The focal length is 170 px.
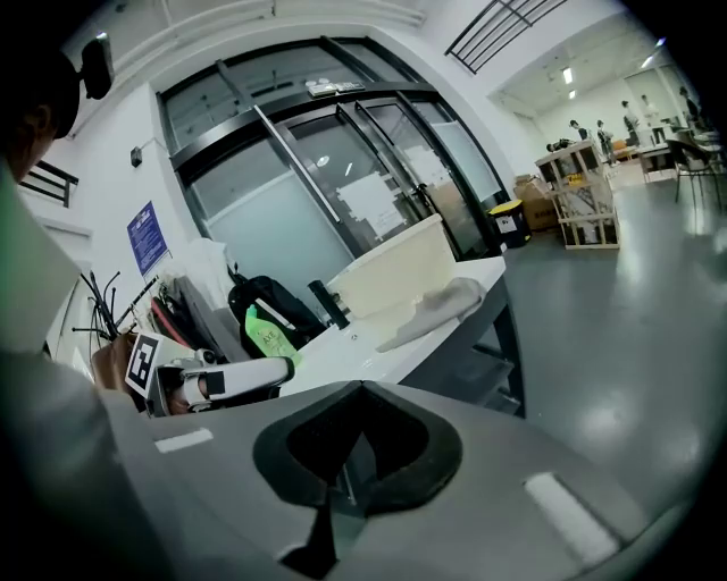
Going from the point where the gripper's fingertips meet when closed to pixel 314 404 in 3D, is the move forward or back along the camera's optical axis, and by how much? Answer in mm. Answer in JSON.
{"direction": "back", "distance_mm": 37}

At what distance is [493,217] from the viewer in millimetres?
1881

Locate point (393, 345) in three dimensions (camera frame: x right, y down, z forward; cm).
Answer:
(5.6, 9.8, 31.3)

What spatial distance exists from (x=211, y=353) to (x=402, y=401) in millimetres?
234

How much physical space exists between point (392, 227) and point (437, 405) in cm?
163.3

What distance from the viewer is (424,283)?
413 mm

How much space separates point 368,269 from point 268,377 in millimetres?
347

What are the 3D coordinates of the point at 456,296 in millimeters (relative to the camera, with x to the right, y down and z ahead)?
(159, 6, 276)

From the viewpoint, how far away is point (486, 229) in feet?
6.13

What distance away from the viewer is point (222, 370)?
11.9cm

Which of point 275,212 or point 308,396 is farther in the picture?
point 275,212

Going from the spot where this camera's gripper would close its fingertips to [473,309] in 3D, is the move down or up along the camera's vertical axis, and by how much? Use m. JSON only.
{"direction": "up", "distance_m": 0.028}

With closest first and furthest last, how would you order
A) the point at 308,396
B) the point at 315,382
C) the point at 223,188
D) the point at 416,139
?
the point at 308,396 < the point at 315,382 < the point at 223,188 < the point at 416,139

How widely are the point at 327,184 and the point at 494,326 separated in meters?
1.51

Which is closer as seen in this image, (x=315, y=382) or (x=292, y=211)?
(x=315, y=382)

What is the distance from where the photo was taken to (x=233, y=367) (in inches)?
4.89

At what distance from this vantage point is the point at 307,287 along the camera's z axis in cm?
137.0

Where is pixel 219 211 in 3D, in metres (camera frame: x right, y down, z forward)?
(-1.218, -0.693, 1.127)

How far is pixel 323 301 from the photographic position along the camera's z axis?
0.56m

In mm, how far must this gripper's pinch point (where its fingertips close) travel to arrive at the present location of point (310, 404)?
41

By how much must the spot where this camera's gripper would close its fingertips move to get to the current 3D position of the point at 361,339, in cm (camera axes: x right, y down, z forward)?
(0.2, 6.5, 32.3)

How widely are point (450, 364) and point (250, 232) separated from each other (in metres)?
1.55

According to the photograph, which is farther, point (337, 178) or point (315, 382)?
point (337, 178)

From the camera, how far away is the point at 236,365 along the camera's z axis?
0.13 m

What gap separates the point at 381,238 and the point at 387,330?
1.26 m

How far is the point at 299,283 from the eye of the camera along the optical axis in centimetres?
135.1

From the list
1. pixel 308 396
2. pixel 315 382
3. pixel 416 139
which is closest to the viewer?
pixel 308 396
